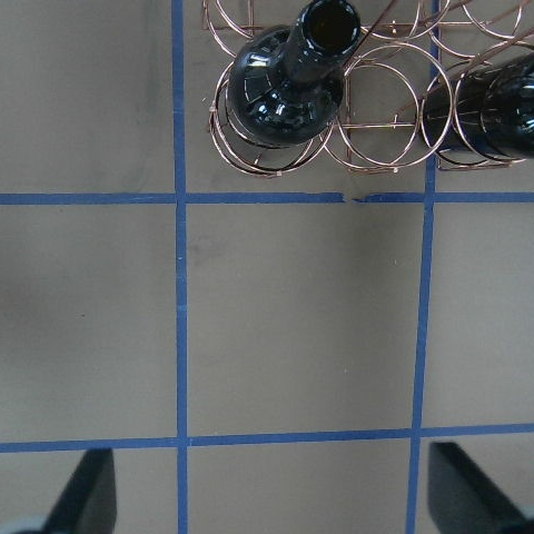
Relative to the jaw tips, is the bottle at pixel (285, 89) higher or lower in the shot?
Higher.

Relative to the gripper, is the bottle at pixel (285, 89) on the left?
No.

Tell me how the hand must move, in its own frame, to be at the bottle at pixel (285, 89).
Right 1.8 centimeters; up 14.5 centimeters; forward 13.8 centimeters.

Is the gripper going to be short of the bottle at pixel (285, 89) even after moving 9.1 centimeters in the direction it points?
Yes.

